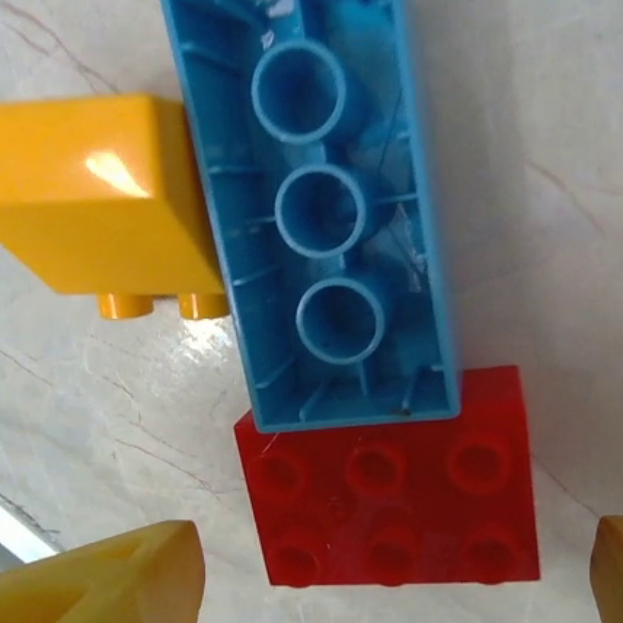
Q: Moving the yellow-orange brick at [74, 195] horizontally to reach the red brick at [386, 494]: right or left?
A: right
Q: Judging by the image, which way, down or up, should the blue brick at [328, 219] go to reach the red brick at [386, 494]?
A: down
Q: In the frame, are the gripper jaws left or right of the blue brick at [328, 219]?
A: right
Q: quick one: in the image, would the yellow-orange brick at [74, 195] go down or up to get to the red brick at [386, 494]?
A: down
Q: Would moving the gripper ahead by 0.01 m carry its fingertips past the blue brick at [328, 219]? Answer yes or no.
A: No
